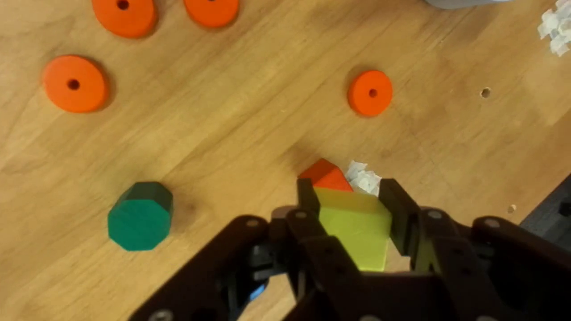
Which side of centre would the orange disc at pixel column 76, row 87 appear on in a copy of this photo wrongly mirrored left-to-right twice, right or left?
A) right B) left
B
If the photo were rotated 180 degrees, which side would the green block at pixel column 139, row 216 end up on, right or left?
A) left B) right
B
